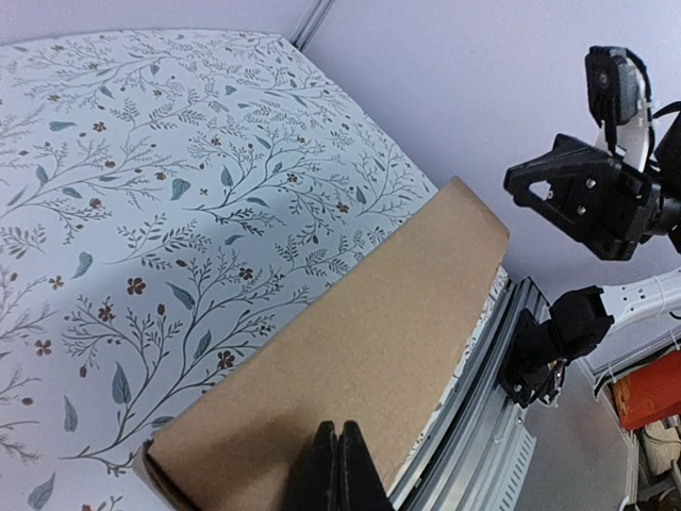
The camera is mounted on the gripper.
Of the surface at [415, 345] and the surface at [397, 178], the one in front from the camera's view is the surface at [415, 345].
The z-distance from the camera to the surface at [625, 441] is 0.568 metres.
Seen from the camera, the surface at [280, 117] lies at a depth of 0.514 metres.
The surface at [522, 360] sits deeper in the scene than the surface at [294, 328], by 0.360 metres.
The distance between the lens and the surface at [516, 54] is 0.528 metres.
